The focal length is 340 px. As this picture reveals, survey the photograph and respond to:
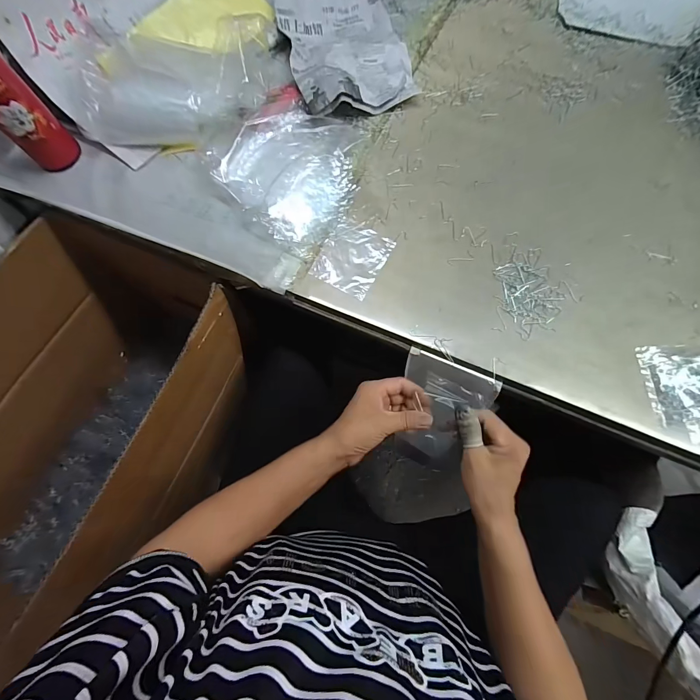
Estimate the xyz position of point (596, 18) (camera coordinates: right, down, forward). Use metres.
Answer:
(0.450, -0.605, 0.621)

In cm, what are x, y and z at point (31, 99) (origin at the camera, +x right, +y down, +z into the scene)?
(-43.0, -33.8, 46.0)

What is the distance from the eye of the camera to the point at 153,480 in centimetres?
47.1

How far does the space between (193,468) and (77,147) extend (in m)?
0.537

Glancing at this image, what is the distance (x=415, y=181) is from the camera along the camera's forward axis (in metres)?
0.510

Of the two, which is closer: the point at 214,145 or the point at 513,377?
the point at 513,377

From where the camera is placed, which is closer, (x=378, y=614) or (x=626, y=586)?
(x=378, y=614)

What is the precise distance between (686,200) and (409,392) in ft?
1.615

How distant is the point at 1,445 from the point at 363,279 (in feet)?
2.292

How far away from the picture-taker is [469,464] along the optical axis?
345 millimetres

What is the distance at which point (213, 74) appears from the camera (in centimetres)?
49.4

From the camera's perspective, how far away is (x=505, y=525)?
0.342 metres

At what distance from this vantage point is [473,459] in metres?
0.345

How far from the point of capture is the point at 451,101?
22.10 inches

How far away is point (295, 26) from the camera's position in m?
0.586

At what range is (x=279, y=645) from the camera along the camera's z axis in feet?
0.742

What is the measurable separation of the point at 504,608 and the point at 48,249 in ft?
2.614

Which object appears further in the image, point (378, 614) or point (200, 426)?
point (200, 426)

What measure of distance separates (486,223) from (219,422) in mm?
534

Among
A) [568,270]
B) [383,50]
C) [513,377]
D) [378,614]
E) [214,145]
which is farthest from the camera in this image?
[383,50]

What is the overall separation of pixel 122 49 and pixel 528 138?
0.652 m

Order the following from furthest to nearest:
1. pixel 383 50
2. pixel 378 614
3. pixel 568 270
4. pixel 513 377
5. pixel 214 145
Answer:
pixel 383 50, pixel 214 145, pixel 568 270, pixel 513 377, pixel 378 614

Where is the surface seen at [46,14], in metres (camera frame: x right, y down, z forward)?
(-0.460, -0.509, 0.516)
